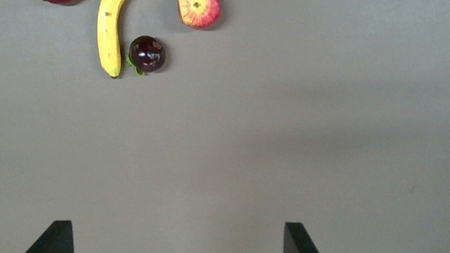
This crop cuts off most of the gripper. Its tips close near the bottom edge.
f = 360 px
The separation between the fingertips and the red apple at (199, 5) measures 44.0 centimetres.
